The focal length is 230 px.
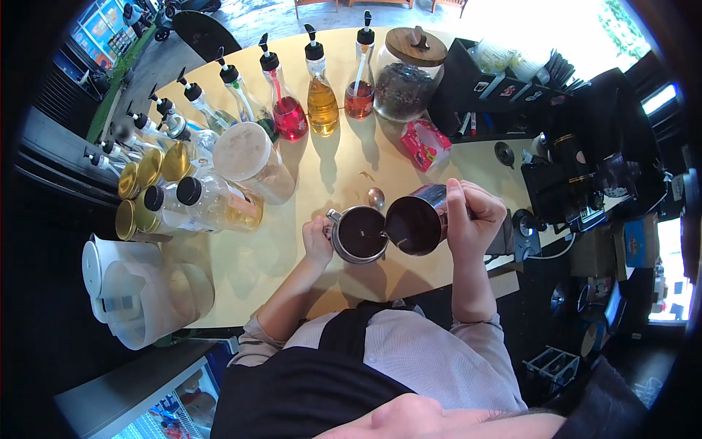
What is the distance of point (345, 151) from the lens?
503mm

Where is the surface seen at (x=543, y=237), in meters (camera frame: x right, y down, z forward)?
(0.575, 0.033, 0.508)

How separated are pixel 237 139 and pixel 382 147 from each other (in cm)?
33.6

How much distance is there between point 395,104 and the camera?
454mm

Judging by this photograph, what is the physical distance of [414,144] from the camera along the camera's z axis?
0.487m

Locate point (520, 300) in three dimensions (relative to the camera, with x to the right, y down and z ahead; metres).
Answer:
(1.447, 0.650, 1.497)

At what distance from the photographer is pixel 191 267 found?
1.410 ft

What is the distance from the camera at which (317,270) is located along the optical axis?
400 millimetres

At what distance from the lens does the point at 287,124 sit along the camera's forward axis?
0.447 m

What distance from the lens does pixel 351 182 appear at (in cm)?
49.6

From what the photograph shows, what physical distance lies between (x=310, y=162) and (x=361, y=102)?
0.183 metres

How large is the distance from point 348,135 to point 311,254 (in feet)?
0.974

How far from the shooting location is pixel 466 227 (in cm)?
19.9

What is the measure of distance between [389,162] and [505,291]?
1.234 metres

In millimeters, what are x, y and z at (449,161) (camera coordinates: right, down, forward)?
(237, -166, 516)

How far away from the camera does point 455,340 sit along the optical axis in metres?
0.254

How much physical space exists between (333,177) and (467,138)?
358 mm

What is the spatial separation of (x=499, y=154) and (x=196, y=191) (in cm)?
71.3
